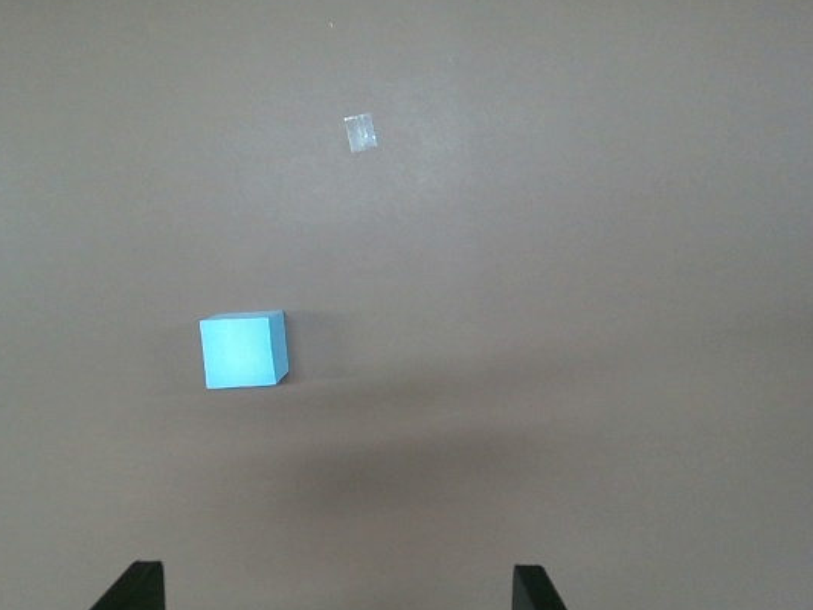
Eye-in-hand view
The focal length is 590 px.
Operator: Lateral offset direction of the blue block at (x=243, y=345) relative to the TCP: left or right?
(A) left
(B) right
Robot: A
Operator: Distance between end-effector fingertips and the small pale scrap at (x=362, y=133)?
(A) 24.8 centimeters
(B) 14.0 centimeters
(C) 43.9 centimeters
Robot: C
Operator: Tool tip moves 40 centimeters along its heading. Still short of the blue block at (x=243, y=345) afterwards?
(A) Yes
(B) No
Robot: B
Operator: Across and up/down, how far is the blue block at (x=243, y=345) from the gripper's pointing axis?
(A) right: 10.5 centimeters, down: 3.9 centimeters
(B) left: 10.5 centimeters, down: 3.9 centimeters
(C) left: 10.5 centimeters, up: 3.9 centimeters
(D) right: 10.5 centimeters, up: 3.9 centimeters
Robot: C
